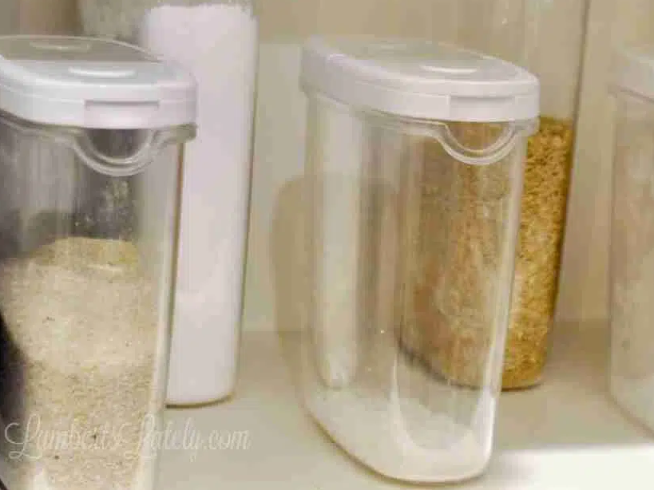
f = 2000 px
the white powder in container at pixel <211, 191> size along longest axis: 18.0 centimetres
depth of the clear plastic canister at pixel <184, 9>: 89.2 centimetres
